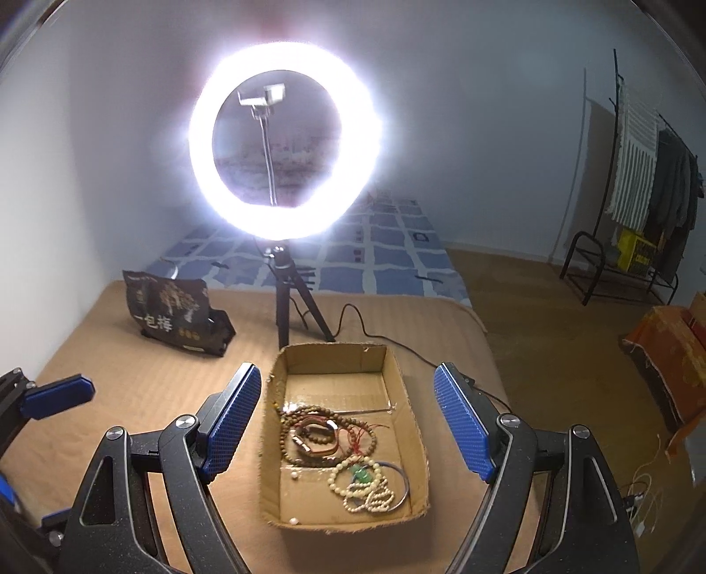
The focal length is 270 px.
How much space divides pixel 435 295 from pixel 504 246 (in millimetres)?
1358

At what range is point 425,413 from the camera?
14.50 inches

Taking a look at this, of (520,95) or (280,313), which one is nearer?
(280,313)

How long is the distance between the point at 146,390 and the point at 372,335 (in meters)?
0.44

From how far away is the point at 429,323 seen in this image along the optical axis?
0.55 m

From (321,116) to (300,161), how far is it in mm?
61

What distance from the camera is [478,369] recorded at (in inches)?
17.48

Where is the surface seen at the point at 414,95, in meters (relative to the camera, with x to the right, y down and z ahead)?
(0.372, -1.100, 1.181)

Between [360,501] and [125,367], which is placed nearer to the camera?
[360,501]

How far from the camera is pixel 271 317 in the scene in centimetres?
54.7

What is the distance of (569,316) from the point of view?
1106 millimetres

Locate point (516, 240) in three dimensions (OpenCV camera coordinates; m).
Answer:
(1.175, -0.369, 1.607)

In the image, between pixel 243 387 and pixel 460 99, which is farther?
pixel 460 99

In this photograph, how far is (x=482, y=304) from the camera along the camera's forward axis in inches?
47.18

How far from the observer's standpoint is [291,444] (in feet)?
1.03

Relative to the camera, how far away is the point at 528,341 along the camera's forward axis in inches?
38.30

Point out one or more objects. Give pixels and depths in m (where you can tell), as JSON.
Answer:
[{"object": "shallow brown cardboard box", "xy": [407, 413], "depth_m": 0.315}, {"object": "black printed snack bag", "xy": [177, 318], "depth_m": 0.422}, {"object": "green pendant", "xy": [361, 474], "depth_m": 0.277}, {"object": "tan ribbed bed cover", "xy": [133, 375], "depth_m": 0.372}, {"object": "brown strap bracelet", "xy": [318, 437]}, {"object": "thin dark bangle", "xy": [405, 479]}]

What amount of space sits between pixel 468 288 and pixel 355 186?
3.936 feet
